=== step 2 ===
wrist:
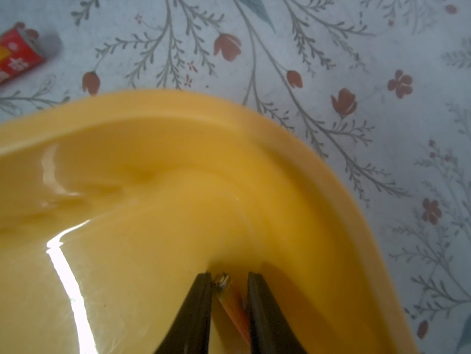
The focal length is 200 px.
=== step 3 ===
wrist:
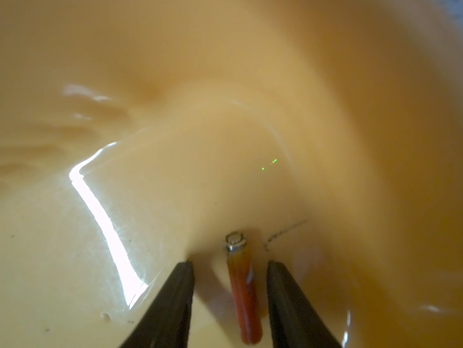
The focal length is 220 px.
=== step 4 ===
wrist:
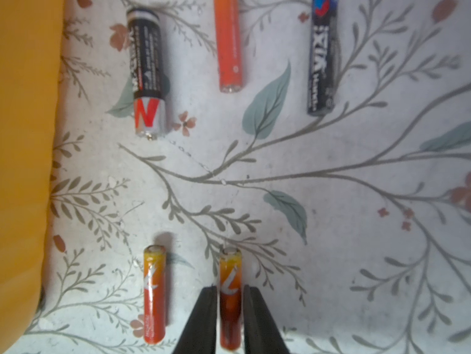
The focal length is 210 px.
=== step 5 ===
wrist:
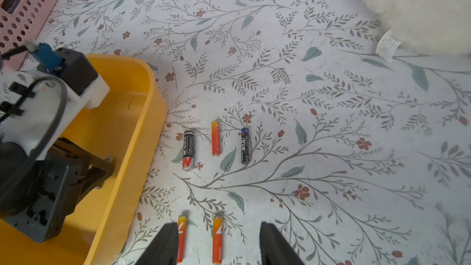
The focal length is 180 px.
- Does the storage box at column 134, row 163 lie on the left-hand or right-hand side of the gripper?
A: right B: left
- B: left
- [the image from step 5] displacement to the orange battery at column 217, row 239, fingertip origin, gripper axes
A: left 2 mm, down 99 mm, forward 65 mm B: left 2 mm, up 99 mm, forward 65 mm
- A: left 2 mm, down 99 mm, forward 65 mm
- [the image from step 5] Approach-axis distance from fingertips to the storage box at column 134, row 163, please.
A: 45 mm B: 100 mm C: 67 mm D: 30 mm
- B: 100 mm
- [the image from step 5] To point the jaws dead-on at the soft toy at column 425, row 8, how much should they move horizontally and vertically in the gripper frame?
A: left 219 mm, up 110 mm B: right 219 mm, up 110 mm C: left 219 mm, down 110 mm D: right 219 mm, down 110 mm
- B: right 219 mm, up 110 mm
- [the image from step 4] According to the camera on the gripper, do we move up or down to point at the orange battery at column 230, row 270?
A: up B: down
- A: up
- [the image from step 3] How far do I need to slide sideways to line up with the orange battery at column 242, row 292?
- right 5 mm
